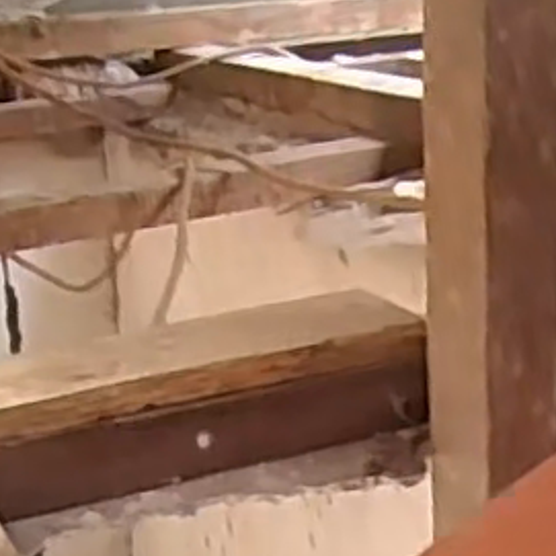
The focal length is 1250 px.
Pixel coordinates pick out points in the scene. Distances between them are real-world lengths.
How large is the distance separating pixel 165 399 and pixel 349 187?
59.4 cm

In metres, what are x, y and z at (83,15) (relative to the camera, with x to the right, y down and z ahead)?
(-0.265, -0.357, 1.697)

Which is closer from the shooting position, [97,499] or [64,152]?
[97,499]

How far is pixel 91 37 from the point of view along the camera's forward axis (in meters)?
1.689

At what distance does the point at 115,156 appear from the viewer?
1.794m

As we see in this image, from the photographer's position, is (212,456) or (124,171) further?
(124,171)

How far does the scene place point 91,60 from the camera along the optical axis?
1.695m

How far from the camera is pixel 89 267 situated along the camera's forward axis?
163.2 cm

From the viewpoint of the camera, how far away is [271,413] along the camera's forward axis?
647 millimetres

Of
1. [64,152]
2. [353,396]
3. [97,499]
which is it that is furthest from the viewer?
[64,152]

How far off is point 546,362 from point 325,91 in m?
0.783

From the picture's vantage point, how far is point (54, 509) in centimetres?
58.6

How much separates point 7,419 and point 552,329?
281 mm

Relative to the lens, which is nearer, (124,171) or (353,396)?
(353,396)

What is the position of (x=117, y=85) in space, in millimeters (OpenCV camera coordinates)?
(-217, -262, 1696)

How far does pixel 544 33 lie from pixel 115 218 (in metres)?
0.603

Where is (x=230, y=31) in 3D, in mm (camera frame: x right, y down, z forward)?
(-68, -349, 1793)

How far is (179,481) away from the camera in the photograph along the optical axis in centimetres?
62.4

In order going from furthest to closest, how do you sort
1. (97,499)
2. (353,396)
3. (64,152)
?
1. (64,152)
2. (353,396)
3. (97,499)

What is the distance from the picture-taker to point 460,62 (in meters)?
0.621

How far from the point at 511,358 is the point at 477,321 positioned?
0.086ft

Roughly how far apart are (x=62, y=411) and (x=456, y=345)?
205 mm

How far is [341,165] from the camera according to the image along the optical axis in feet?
3.886
